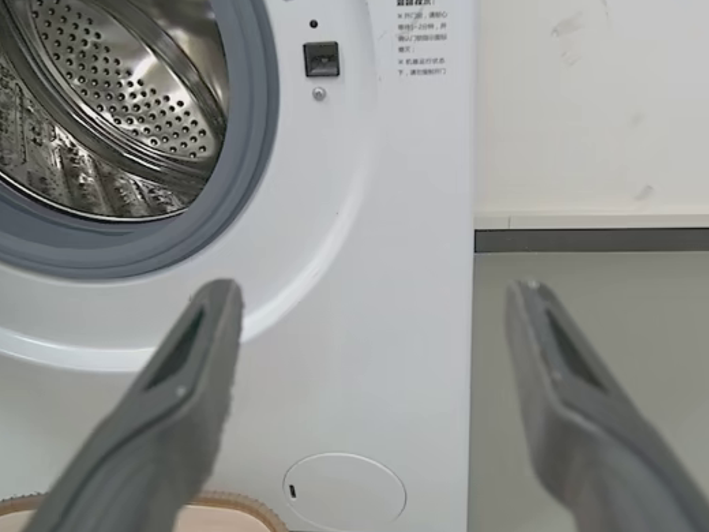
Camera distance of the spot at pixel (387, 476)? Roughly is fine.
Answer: About 0.61 metres
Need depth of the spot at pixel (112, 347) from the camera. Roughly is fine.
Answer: About 0.59 metres
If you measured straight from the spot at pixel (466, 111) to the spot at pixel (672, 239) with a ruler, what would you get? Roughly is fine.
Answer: About 0.82 metres
